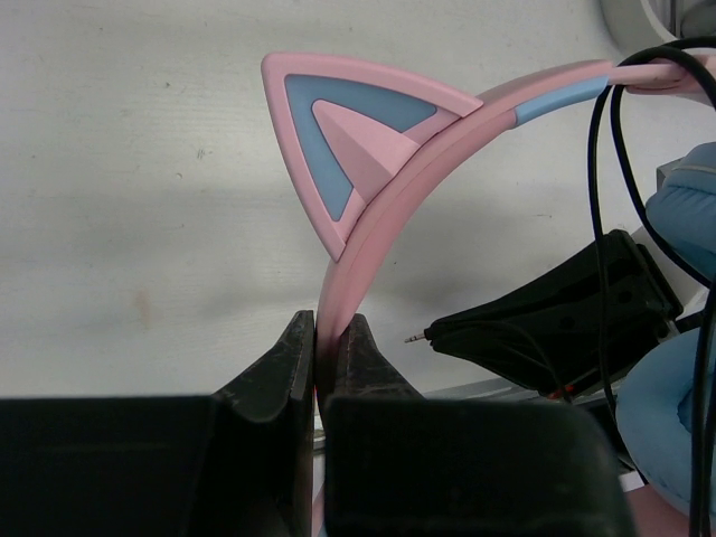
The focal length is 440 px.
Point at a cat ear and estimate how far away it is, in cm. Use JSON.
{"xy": [351, 120], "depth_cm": 10.2}
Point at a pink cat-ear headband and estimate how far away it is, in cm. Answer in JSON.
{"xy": [371, 134], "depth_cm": 10.3}
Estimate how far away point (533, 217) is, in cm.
40.6
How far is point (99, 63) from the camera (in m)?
0.26
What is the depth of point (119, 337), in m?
0.29
